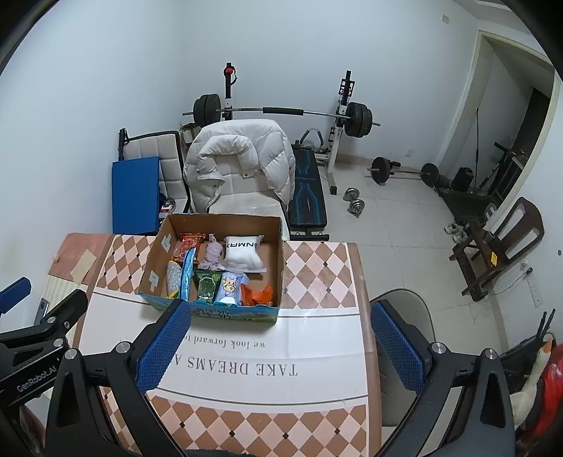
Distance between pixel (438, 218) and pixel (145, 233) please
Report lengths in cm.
~237.4 centimetres.

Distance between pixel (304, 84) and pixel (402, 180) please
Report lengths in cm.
~143.3 centimetres.

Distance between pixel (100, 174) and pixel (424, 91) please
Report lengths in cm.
~259.5 centimetres.

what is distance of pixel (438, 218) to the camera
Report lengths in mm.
~1734 millimetres.

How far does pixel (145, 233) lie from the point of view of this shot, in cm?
~90.4 centimetres.

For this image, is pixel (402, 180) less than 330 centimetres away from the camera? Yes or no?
Yes.

